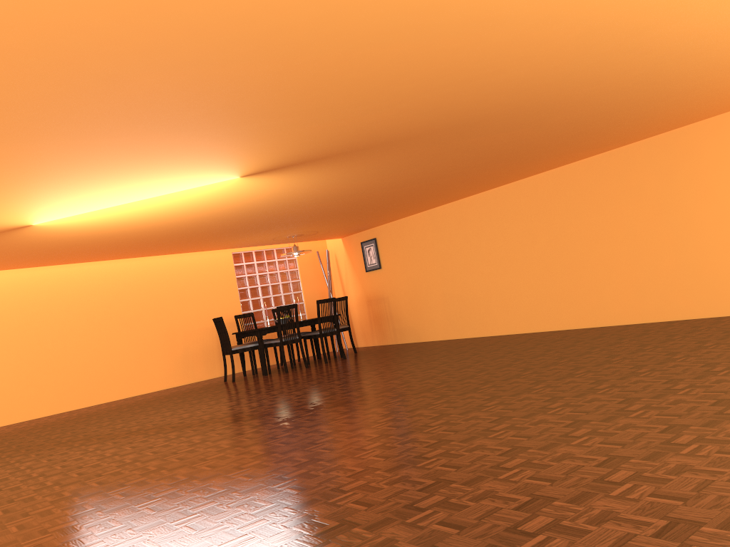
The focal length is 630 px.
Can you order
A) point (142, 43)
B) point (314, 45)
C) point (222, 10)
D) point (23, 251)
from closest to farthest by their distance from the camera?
point (222, 10)
point (142, 43)
point (314, 45)
point (23, 251)

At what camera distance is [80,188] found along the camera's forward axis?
409cm

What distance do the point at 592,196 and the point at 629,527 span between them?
5.28 metres

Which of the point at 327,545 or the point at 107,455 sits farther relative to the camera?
the point at 107,455

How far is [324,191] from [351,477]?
360 cm

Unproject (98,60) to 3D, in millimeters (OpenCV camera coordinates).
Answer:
(-982, -785, 2333)

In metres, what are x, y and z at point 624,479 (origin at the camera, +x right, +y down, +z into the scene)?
(0.79, 0.62, 1.91)

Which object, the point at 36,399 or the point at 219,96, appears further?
the point at 36,399

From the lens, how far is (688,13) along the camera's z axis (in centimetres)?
290

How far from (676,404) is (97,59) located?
271 centimetres

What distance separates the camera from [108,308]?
8019mm

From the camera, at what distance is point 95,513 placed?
103 inches

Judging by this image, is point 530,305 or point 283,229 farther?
point 283,229

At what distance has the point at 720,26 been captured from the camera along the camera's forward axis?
316cm

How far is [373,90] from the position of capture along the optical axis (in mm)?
3202

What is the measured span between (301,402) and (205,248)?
3.90 m

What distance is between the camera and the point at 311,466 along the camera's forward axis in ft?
9.04

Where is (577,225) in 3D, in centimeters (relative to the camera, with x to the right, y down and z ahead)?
(221, -50, 656)

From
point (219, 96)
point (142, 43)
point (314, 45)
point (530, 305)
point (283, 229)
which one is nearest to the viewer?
point (142, 43)

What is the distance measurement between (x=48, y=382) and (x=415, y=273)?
4.75m

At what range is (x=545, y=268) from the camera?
273 inches

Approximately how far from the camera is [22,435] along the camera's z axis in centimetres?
590

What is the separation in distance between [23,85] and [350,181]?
10.7ft
